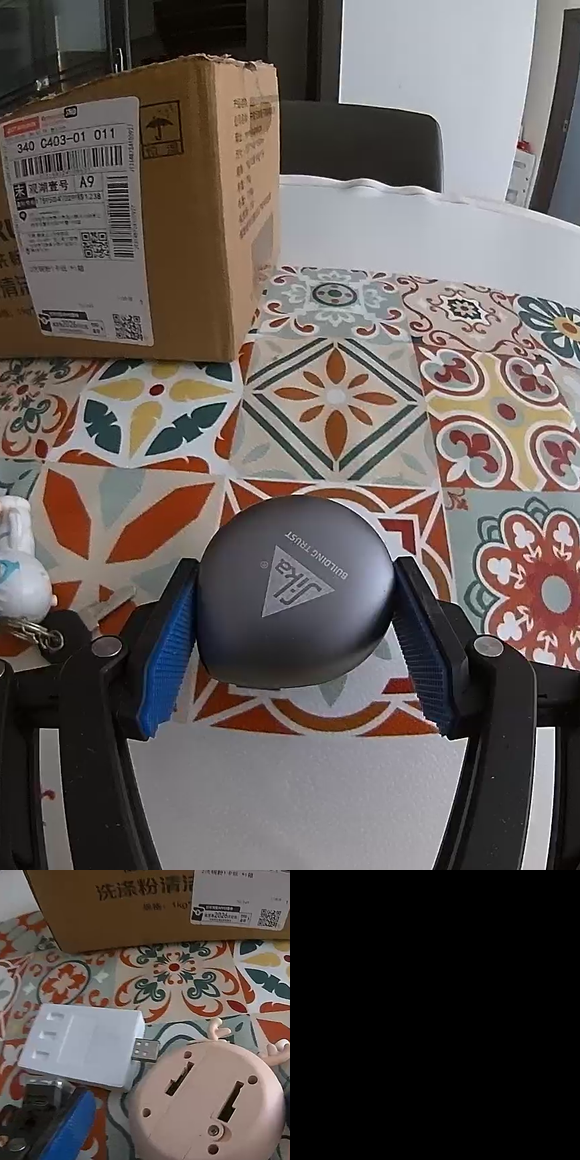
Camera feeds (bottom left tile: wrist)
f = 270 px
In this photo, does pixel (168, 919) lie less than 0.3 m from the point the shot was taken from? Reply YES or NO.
YES

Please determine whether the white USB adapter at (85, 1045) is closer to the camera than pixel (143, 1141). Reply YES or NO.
NO

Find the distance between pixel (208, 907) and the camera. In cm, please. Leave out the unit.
17.6

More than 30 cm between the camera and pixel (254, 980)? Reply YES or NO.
NO

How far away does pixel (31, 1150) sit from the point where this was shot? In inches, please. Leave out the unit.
2.9

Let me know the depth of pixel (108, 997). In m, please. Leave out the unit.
0.197

